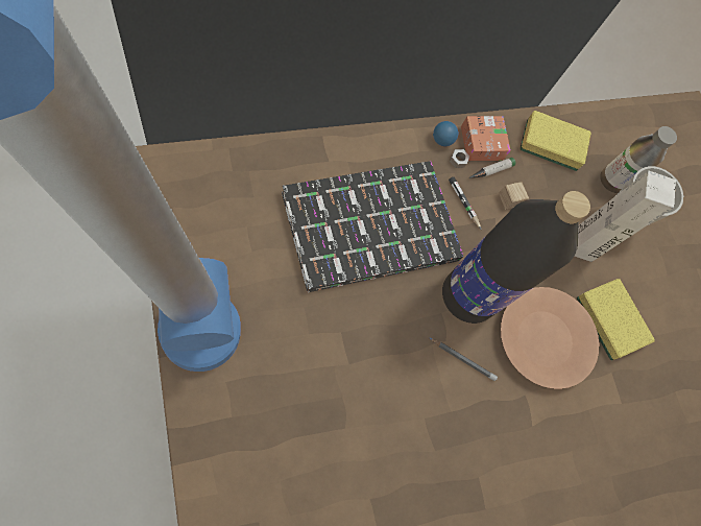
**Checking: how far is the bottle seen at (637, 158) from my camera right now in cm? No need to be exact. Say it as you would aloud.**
ninety-six centimetres

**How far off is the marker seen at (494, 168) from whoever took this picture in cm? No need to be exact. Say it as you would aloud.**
one hundred centimetres

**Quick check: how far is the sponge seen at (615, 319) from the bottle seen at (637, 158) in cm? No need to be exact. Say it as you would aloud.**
twenty-five centimetres

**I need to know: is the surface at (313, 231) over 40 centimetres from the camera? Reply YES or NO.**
YES

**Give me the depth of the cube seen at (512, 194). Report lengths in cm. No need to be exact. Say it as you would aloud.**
ninety-seven centimetres

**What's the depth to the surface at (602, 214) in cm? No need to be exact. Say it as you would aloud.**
ninety-one centimetres

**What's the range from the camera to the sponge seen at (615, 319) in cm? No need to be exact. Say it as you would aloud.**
ninety-three centimetres

